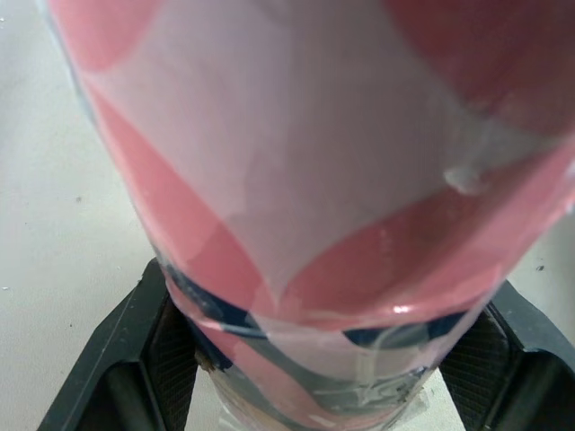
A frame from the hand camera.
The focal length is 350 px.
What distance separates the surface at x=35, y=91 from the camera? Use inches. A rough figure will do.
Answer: 5 in
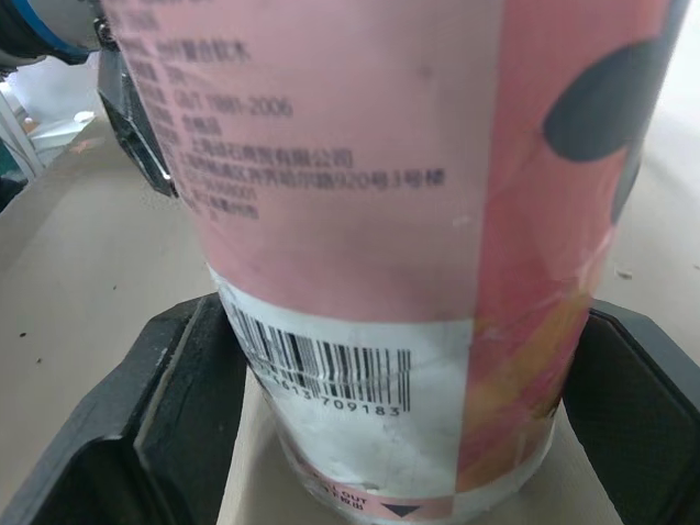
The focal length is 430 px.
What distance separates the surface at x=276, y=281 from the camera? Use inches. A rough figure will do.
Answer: 2 in
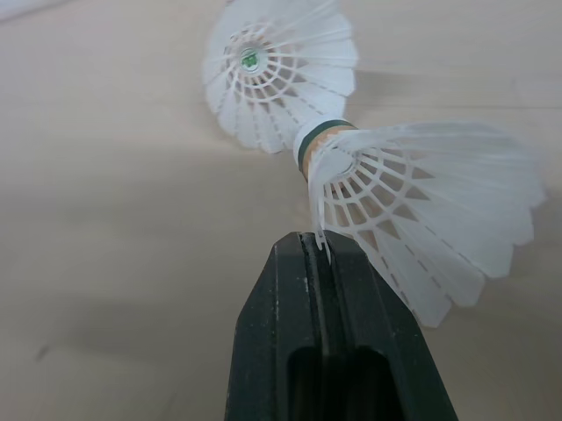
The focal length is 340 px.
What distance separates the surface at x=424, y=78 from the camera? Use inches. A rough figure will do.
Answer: 6 in
